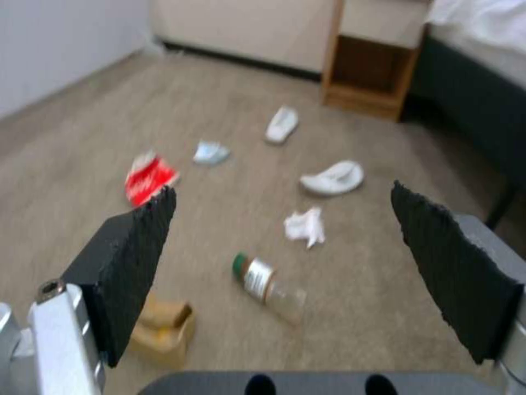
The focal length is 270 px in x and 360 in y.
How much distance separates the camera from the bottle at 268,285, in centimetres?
around 54.7 cm
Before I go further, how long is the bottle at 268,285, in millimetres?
around 166 mm
